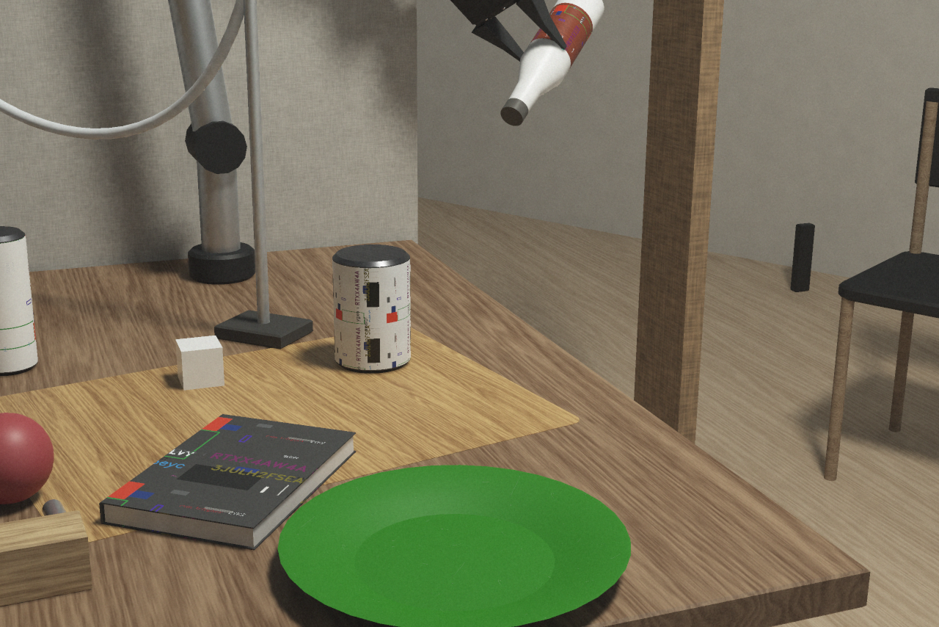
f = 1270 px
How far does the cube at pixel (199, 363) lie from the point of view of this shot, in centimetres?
approx. 115.8 cm

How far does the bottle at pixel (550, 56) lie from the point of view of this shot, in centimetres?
approx. 157.0 cm

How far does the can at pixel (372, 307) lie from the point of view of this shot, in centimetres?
approx. 118.3 cm

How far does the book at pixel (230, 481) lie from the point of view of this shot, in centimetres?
approx. 93.4 cm

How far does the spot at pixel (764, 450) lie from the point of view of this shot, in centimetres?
approx. 305.1 cm

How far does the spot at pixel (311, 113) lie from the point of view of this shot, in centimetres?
approx. 162.2 cm

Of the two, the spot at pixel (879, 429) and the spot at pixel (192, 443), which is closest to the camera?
the spot at pixel (192, 443)

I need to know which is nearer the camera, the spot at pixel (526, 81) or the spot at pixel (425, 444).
the spot at pixel (425, 444)

